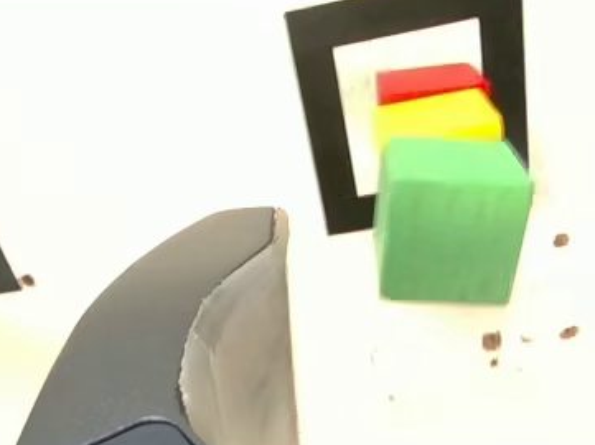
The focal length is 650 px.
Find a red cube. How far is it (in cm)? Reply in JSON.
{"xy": [429, 84], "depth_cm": 25.3}
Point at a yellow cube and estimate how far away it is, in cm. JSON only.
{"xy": [437, 119], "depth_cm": 22.1}
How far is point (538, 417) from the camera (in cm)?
36.6
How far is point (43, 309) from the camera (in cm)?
35.7
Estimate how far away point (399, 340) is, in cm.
34.7
